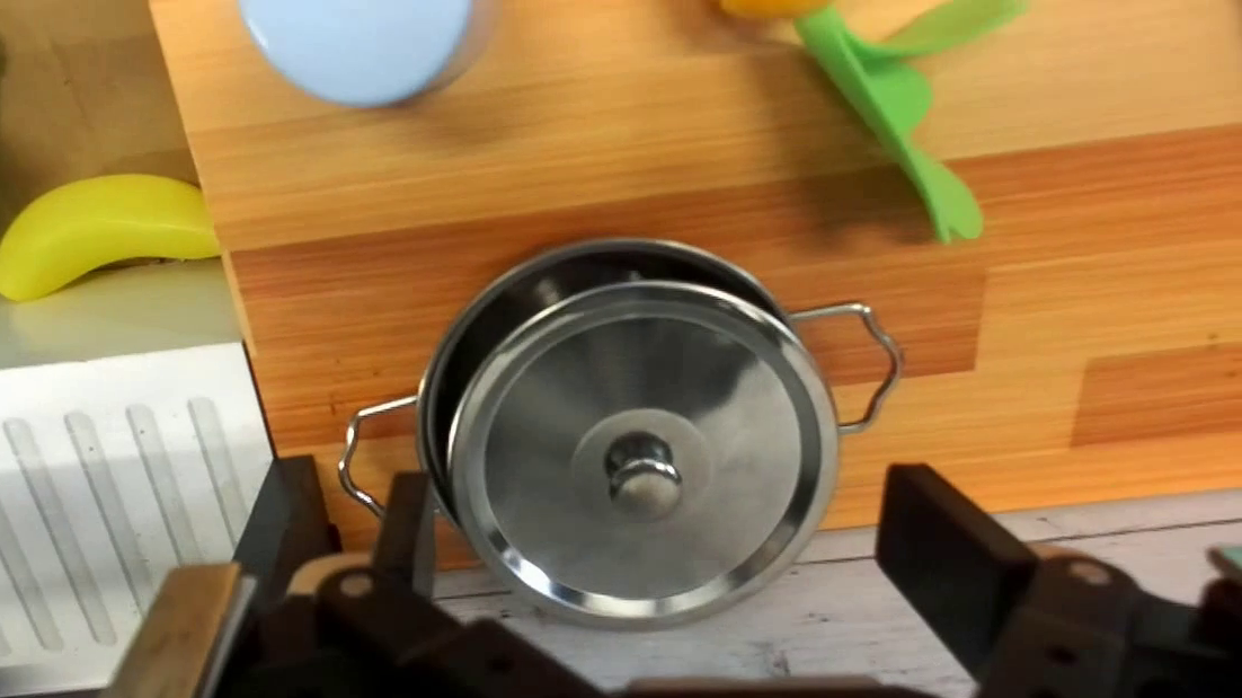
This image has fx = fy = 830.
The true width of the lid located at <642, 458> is 4 inches.
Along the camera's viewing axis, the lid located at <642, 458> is 8 inches out.
